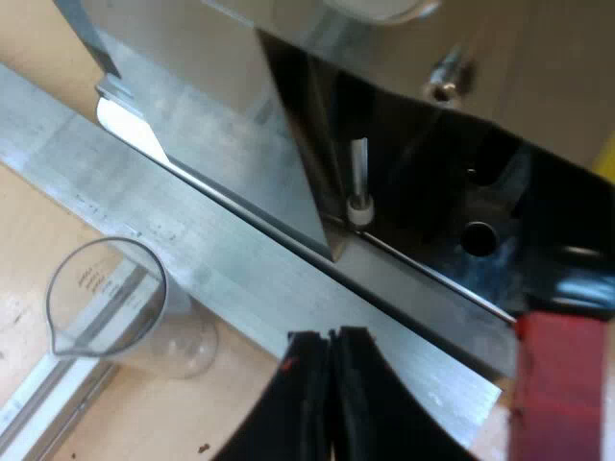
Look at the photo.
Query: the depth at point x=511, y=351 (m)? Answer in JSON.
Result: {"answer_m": 0.29}
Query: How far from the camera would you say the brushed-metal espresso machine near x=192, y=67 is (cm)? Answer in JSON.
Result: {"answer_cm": 22}
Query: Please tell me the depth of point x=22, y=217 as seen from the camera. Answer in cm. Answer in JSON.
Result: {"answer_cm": 39}
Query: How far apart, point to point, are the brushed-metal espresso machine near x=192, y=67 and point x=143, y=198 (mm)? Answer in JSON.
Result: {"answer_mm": 135}
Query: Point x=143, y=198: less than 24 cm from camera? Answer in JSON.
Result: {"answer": false}
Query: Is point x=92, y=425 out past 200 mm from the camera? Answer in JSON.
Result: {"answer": true}
